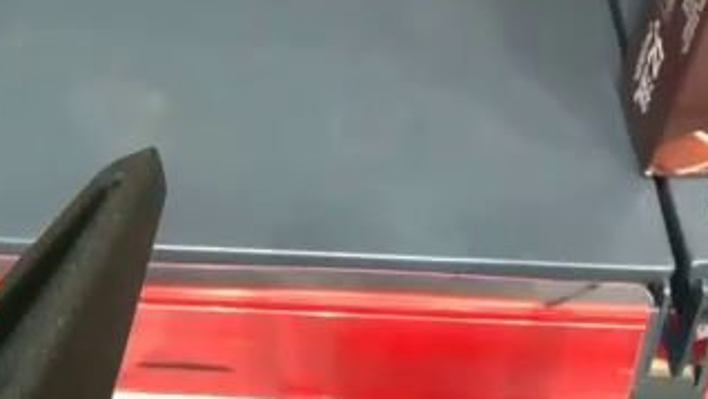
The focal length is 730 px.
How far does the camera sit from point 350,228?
8.22 inches

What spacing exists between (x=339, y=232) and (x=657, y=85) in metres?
0.098

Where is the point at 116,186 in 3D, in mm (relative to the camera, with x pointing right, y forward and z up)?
(-36, 111, 2)

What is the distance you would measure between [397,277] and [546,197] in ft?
0.171

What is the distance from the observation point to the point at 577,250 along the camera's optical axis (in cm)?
20.0

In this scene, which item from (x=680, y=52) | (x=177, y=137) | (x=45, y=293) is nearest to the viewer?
(x=45, y=293)

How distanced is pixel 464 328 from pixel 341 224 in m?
0.046

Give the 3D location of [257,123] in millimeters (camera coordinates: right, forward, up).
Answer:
(-31, 237, 24)

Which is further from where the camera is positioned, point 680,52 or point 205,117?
point 205,117

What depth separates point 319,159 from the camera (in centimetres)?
22.6

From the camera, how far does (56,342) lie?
8.6cm

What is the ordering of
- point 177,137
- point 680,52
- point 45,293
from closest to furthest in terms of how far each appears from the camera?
1. point 45,293
2. point 680,52
3. point 177,137

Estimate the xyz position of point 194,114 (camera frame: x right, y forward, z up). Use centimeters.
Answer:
(-5.2, 24.0, 2.7)

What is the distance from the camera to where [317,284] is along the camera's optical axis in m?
0.199

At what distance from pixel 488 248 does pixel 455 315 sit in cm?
2.2

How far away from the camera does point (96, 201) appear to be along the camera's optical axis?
10.7cm

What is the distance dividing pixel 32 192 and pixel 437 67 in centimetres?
13.4

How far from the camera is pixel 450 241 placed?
0.204m

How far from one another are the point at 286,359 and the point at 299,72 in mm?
100

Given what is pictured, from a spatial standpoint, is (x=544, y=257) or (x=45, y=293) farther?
(x=544, y=257)

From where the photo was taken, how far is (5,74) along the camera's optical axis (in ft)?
0.840

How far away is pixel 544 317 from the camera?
19.2cm

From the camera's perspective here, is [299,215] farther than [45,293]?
Yes
